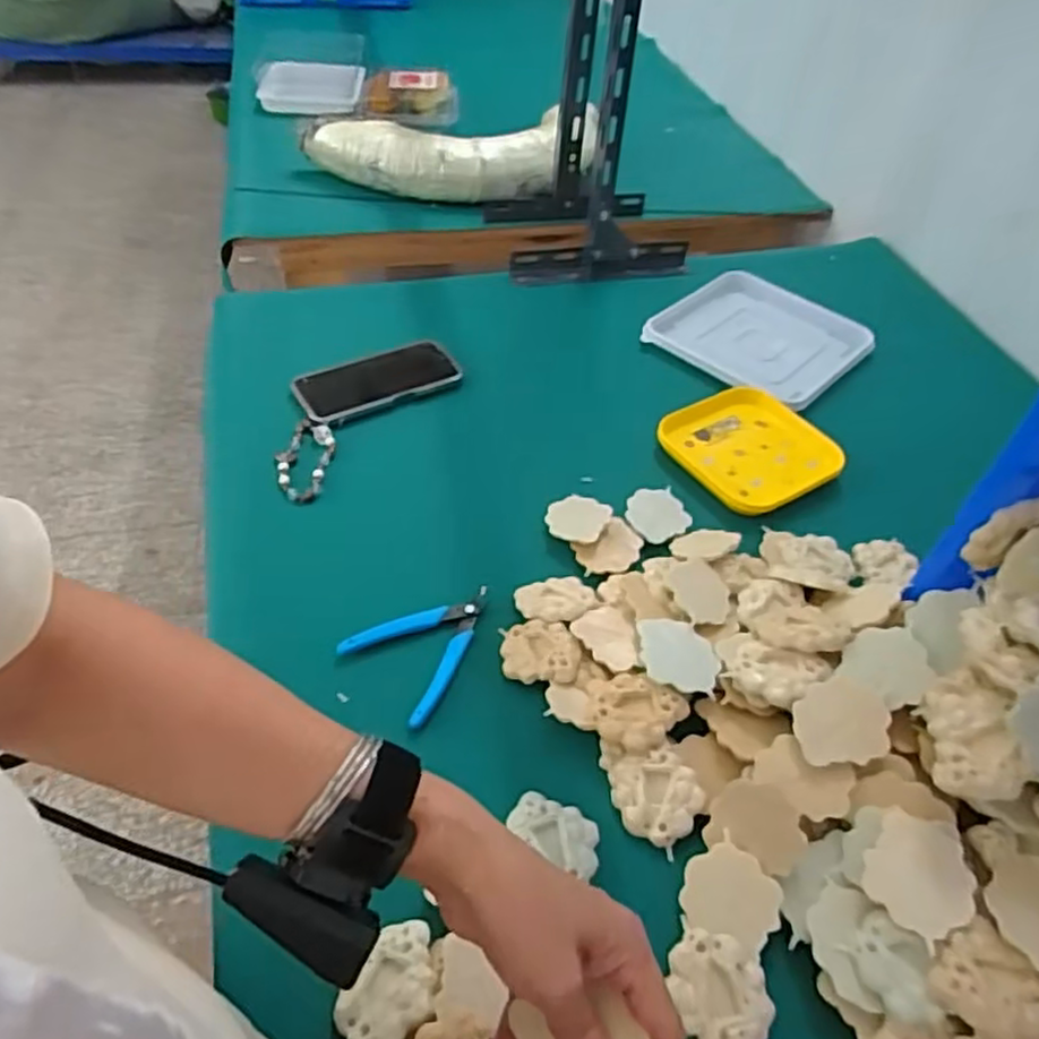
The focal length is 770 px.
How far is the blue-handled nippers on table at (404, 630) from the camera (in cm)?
60.1
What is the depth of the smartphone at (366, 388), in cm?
82.0
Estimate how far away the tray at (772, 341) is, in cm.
91.7
